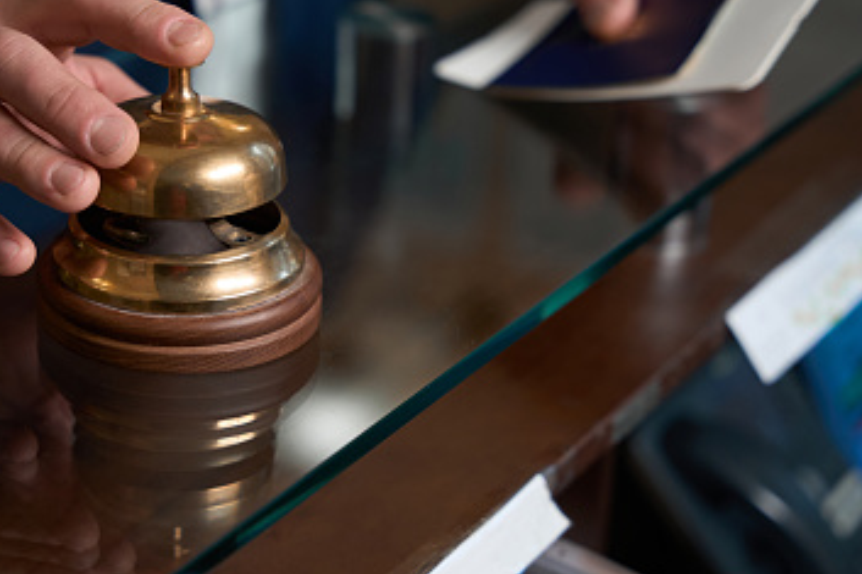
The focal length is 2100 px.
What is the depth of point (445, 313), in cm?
82.6
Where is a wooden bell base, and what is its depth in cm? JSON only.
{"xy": [181, 330], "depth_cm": 74.8}
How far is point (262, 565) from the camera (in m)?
0.791
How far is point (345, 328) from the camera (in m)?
0.801
